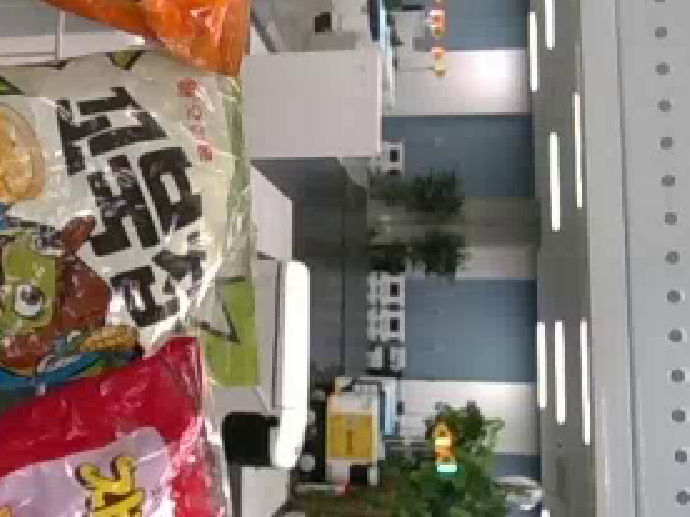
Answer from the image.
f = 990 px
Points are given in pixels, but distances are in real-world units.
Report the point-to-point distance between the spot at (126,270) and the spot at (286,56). about 497.3cm
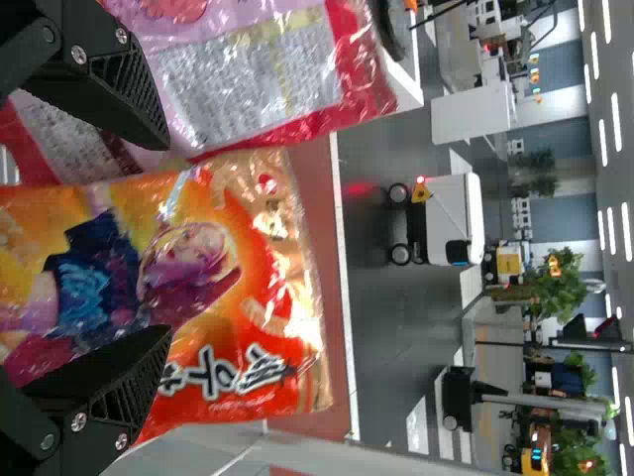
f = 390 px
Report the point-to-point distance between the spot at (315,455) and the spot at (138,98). about 23.3cm
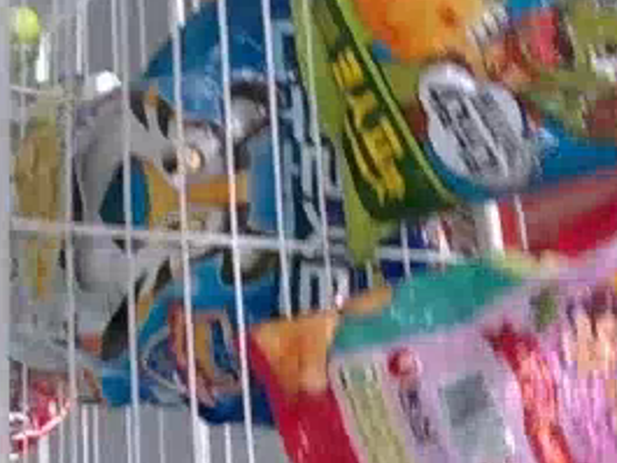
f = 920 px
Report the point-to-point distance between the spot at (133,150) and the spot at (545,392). about 28.8cm
